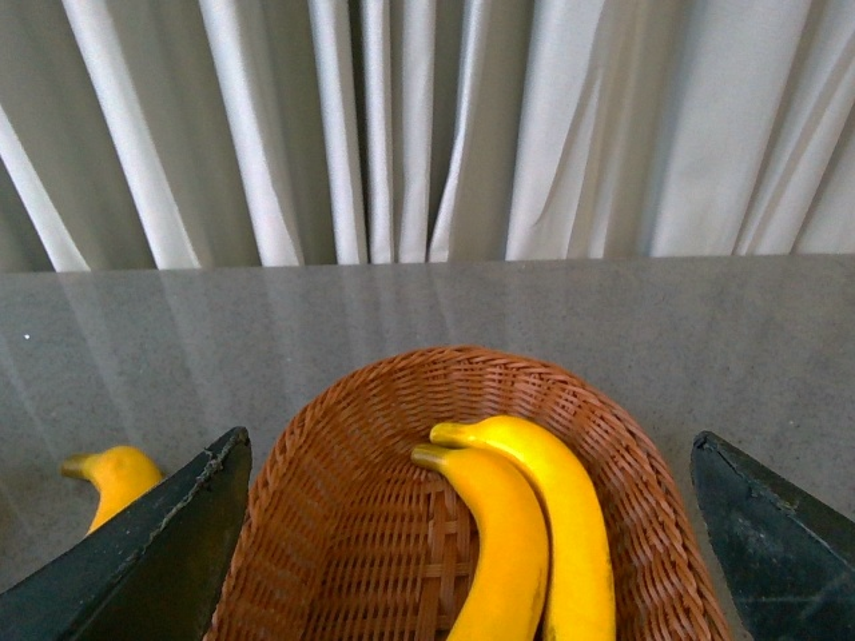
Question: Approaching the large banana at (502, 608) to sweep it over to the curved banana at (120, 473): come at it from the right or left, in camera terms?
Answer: Right.

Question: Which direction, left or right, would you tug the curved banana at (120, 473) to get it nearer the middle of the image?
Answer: Right.

